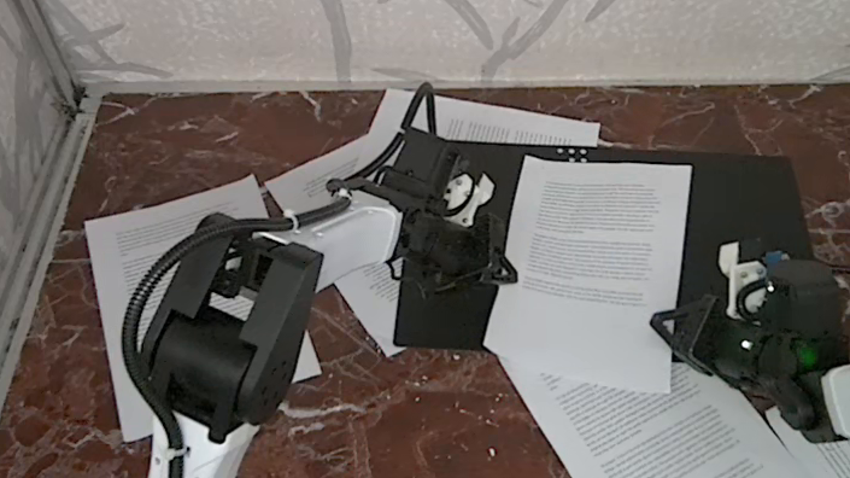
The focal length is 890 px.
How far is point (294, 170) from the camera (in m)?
1.157
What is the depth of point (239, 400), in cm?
59.5
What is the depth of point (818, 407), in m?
0.742
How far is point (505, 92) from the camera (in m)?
1.247
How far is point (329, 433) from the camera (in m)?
0.927
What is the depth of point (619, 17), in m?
1.202
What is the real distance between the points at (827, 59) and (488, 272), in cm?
64.7
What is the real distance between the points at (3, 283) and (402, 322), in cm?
50.8
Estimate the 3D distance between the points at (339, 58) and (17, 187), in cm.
45.5
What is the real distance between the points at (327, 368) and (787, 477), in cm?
49.1
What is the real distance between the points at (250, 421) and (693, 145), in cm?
76.9
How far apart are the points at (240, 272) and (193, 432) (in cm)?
11.6
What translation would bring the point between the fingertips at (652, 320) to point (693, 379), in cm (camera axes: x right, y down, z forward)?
4.0, 6.1, -2.0
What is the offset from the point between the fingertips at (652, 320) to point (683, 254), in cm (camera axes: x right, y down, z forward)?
4.3, -7.0, 3.5
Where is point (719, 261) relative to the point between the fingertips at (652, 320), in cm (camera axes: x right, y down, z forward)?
6.3, -7.0, -3.7
